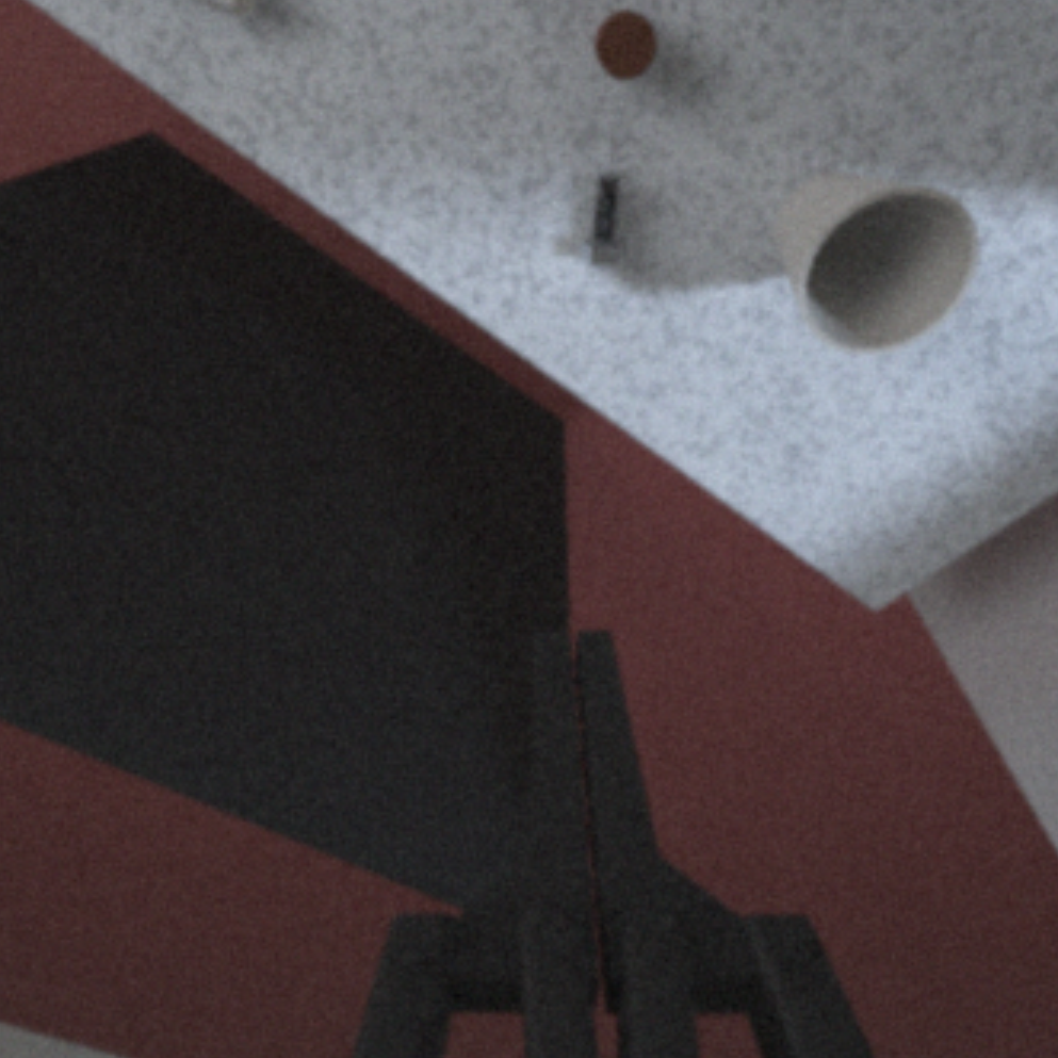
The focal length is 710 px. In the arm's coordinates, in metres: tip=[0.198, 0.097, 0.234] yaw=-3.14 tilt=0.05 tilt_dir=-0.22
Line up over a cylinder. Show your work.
Cylinder: at (624, 46)
Where the gripper would land: (561, 211)
Error right in the image ≈ 0.025 m
Error up in the image ≈ 0.076 m
Image right, in the arm's axes = (cos(yaw), sin(yaw)) = (cos(-3.14), sin(-3.14)) = (-1.000, -0.002)
Image up, in the arm's axes = (-sin(yaw), cos(yaw)) = (0.002, -1.000)
Move = error right * image right + error up * image up = 0.025 * (-1.000, -0.002) + 0.076 * (0.002, -1.000) = (-0.025, -0.076) m
New position = tip + move = (0.198, 0.097) + (-0.025, -0.076) = (0.173, 0.021) m
Length of the move = sqrt((-0.025)^2 + (-0.076)^2) = 0.080 m
Lined up already (within 0.02 m)? 0.080 >= 0.02, so no
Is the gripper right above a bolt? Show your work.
Bolt: at (602, 225)
Where the gripper would land: (561, 211)
Error right in the image ≈ 0.021 m
Error up in the image ≈ -0.003 m
Image right, in the arm's axes = (cos(yaw), sin(yaw)) = (cos(-3.14), sin(-3.14)) = (-1.000, -0.002)
Image up, in the arm's axes = (-sin(yaw), cos(yaw)) = (0.002, -1.000)
Move = error right * image right + error up * image up = 0.021 * (-1.000, -0.002) + (-0.003) * (0.002, -1.000) = (-0.021, 0.003) m
New position = tip + move = (0.198, 0.097) + (-0.021, 0.003) = (0.177, 0.100) m
Length of the move = sqrt((-0.021)^2 + 0.003^2) = 0.021 m
Lined up (within 0.02 m)? 0.021 >= 0.02, so no
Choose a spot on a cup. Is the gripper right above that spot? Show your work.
Cup: at (874, 260)
Where the gripper would land: (561, 211)
Error right in the image ≈ 0.159 m
Error up in the image ≈ -0.016 m
Image right, in the arm's axes = (cos(yaw), sin(yaw)) = (cos(-3.14), sin(-3.14)) = (-1.000, -0.002)
Image up, in the arm's axes = (-sin(yaw), cos(yaw)) = (0.002, -1.000)
Move = error right * image right + error up * image up = 0.159 * (-1.000, -0.002) + (-0.016) * (0.002, -1.000) = (-0.159, 0.016) m
New position = tip + move = (0.198, 0.097) + (-0.159, 0.016) = (0.039, 0.113) m
Length of the move = sqrt((-0.159)^2 + 0.016^2) = 0.160 m
Lined up (within 0.02 m)? 0.160 >= 0.02, so no
